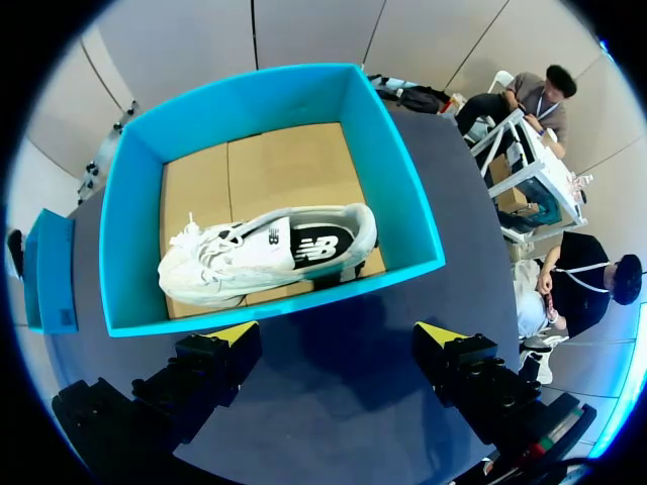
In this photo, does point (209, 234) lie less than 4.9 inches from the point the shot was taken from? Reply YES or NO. NO
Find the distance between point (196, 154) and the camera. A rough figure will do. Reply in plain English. The camera sees point (196, 154) at a depth of 12 inches.
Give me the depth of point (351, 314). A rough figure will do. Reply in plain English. The range from the camera to point (351, 314) is 12 inches.
